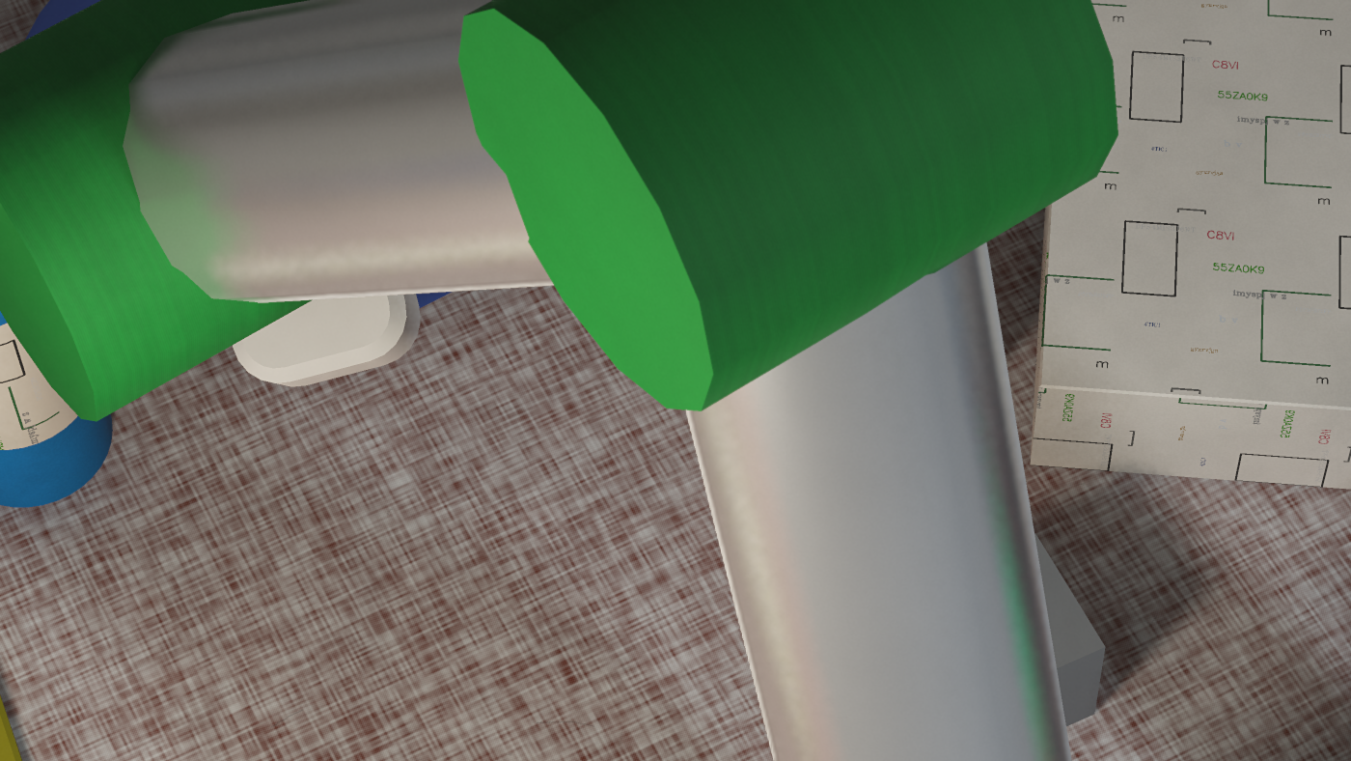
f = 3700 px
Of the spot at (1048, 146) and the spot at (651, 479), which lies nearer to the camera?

That's the spot at (1048, 146).

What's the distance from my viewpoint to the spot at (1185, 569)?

1.31 m, roughly.

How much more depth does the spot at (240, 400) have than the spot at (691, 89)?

My estimate is 0.58 m.

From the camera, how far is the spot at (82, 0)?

1.43 m, roughly.

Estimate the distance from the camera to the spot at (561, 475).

The camera is 1.33 m from the spot at (561, 475).

